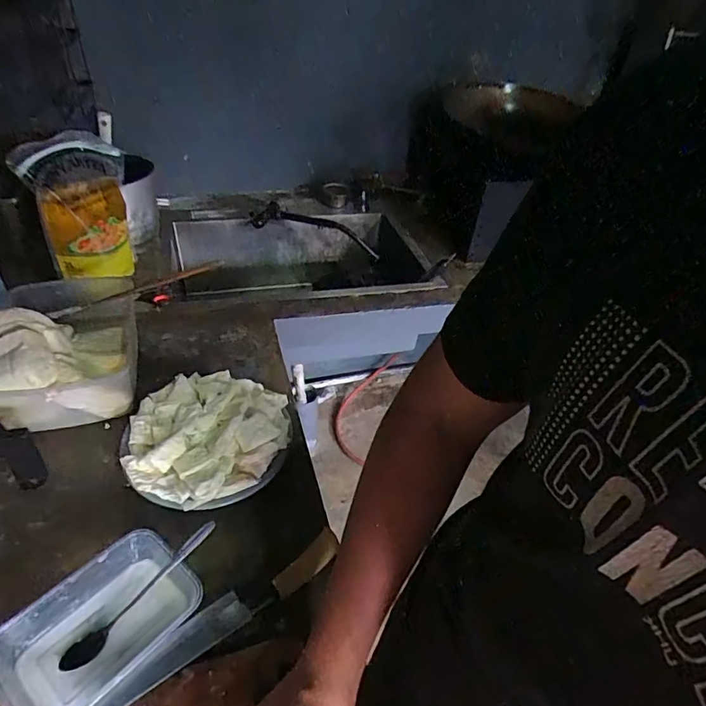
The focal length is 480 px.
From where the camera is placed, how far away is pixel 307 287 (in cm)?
141.2

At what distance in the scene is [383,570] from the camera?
41.5 cm

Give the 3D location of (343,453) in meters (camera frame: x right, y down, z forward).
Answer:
(-0.033, 0.356, 1.706)

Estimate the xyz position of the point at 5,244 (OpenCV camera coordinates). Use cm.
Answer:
(-76.2, -23.7, 105.6)

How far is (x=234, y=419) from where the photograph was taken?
2.072ft

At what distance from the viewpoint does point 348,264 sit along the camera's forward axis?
1391 millimetres

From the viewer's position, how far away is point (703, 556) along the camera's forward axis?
0.170 meters

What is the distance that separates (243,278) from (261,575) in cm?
94.2

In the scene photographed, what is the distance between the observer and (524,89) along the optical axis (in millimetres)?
1276

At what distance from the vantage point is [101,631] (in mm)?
472

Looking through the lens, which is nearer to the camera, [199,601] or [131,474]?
[199,601]

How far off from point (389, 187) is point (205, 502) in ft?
3.546

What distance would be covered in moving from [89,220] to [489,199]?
2.703 ft

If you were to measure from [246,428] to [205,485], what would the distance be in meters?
0.094

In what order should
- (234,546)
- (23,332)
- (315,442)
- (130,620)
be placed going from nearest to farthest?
1. (130,620)
2. (234,546)
3. (23,332)
4. (315,442)

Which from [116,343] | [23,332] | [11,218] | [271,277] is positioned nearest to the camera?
[23,332]

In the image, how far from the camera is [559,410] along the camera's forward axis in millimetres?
223

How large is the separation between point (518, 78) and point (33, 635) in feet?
4.786

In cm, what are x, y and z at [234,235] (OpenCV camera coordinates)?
(-31.1, -30.8, 126.0)

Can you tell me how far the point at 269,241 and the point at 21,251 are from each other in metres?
0.565

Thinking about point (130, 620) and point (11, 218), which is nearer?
point (130, 620)

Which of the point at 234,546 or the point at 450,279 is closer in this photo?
the point at 234,546

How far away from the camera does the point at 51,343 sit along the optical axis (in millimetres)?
663
